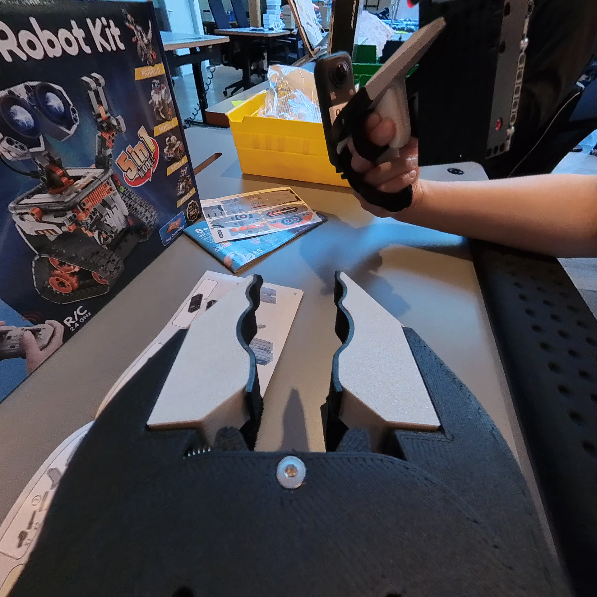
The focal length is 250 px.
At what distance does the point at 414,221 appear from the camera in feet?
1.15

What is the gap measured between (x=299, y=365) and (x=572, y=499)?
20.3 cm

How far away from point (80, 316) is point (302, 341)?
0.22 metres

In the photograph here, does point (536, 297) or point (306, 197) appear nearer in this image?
point (536, 297)

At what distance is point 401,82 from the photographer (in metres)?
0.20

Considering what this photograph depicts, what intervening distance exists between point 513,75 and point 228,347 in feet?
0.80

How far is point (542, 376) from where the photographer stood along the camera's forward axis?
0.707 feet

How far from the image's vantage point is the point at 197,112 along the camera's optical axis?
114.61 inches

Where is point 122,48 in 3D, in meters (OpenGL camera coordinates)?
(-0.156, 0.221, -0.222)

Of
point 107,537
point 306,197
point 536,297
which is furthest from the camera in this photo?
point 306,197

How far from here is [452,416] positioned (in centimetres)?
6.4

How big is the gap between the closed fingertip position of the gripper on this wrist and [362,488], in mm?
117

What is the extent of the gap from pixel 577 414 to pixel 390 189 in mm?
251

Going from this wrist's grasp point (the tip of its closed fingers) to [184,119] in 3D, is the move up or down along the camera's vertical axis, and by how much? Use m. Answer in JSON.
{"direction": "up", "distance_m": 2.082}

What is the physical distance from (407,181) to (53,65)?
30.6 centimetres

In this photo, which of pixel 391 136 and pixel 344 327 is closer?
pixel 344 327

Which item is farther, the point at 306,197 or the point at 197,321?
the point at 306,197

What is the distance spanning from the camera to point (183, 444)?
0.192 ft

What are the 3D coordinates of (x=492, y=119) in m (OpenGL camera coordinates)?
(0.134, 0.124, -0.173)

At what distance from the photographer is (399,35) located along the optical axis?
130.1 centimetres

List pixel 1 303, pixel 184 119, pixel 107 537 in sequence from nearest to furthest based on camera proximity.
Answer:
pixel 107 537 → pixel 1 303 → pixel 184 119

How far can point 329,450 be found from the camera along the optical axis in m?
0.19

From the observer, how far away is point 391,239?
0.38 meters

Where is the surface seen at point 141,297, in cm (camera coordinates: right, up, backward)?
(-17.9, 0.1, -28.7)

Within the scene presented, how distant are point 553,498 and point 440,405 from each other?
0.20m

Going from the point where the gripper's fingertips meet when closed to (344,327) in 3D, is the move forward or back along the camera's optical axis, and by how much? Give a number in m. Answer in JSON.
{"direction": "back", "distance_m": 0.051}

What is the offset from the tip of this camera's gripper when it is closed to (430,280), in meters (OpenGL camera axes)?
(0.169, 0.008, -0.167)
